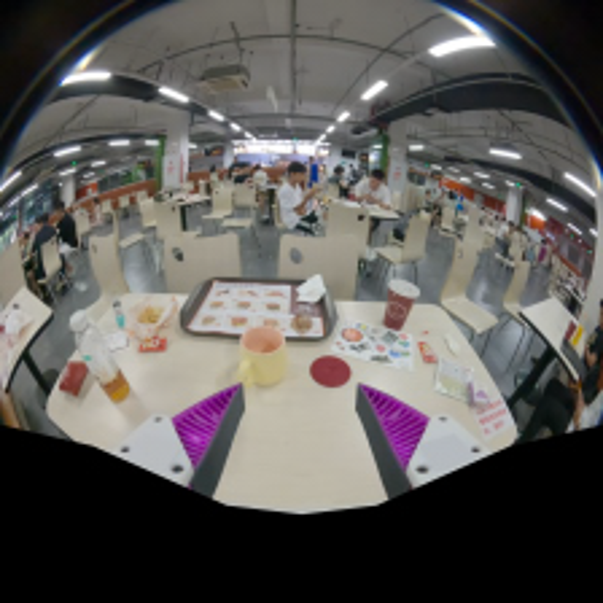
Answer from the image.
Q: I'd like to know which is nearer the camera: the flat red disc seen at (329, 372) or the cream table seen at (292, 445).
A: the cream table
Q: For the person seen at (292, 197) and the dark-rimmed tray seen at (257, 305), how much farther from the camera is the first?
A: about 1.79 m
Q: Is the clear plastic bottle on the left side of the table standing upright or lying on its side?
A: The bottle is standing upright, though it looks tilted because of the wide-angle lens.
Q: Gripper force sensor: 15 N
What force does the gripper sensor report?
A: 15 N
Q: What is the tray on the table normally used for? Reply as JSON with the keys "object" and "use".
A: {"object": "tray", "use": "carrying and serving food and drinks"}
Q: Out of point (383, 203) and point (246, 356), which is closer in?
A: point (246, 356)
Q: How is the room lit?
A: The room is brightly lit by rows of white tube-like lights on the ceiling.
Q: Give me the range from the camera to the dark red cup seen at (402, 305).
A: about 0.59 m
